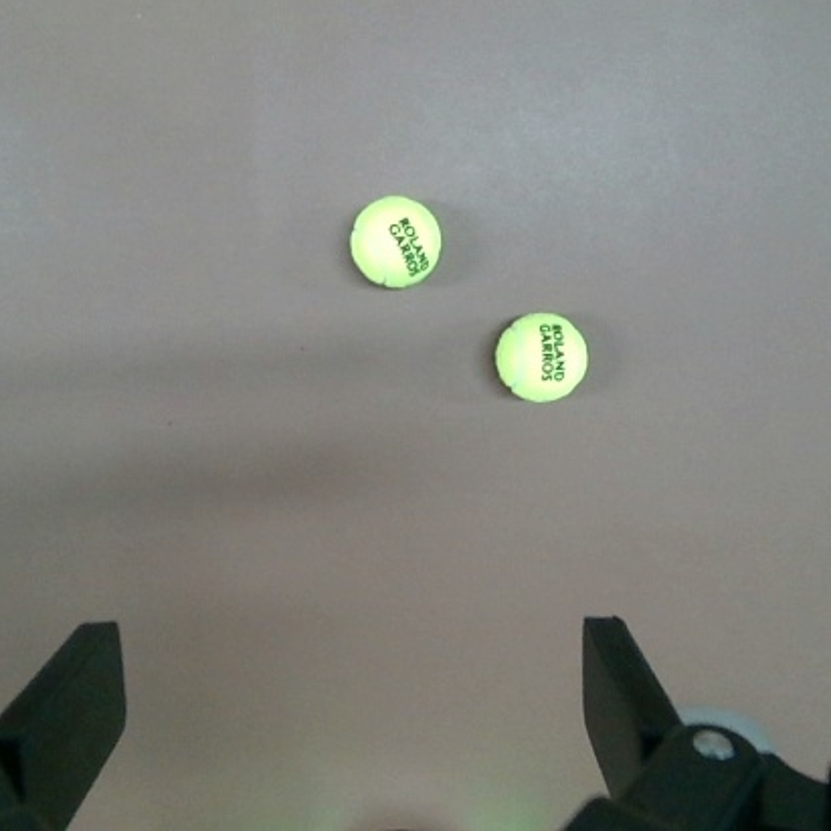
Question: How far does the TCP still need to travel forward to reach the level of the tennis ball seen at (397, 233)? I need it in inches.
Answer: Roughly 16.6 in.

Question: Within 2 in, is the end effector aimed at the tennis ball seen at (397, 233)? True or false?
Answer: False.

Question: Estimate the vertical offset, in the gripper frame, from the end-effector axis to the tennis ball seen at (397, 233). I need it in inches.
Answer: Up by 3.8 in.

